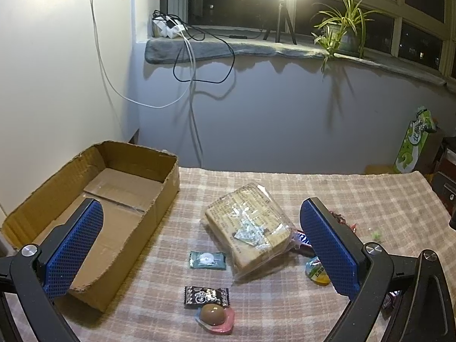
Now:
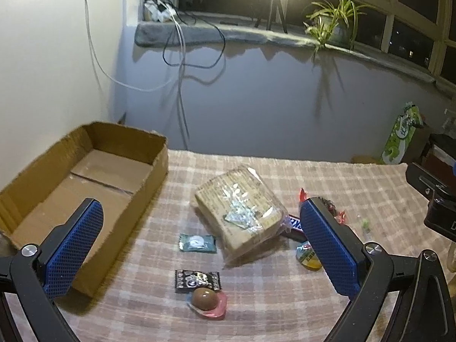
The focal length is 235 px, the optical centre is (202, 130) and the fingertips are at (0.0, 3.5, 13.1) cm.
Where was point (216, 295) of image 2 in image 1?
[224, 310]
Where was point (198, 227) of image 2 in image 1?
[208, 244]
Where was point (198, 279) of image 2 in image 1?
[208, 296]
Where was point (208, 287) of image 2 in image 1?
[217, 303]
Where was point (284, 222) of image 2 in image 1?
[294, 238]
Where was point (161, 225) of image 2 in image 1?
[172, 242]
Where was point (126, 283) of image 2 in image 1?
[137, 299]
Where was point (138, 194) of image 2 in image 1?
[149, 212]
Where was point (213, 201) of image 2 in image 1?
[223, 219]
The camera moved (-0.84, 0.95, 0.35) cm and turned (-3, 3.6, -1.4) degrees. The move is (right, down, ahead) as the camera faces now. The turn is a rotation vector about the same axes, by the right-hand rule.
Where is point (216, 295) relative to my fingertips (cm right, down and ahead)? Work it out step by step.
Same point in image 1: (224, 310)
Lens distortion: too large to triangulate
Depth ≈ 19.9 cm
Right of the camera ≈ 1.4 cm
Down from the camera ≈ 17.0 cm
From the fingertips = (right, down, depth) − fingertips = (1.4, 17.0, 19.9) − (0.0, 3.5, 13.1) = (1.4, 13.5, 6.8) cm
Between the fingers? no
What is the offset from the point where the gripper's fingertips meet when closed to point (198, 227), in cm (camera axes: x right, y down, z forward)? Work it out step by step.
Same point in image 1: (208, 244)
Lens distortion: too large to triangulate
Depth ≈ 29.2 cm
Right of the camera ≈ -0.5 cm
Down from the camera ≈ 12.8 cm
From the fingertips = (right, down, depth) − fingertips = (-0.5, 12.8, 29.2) − (0.0, 3.5, 13.1) = (-0.5, 9.3, 16.1) cm
Between the fingers? no
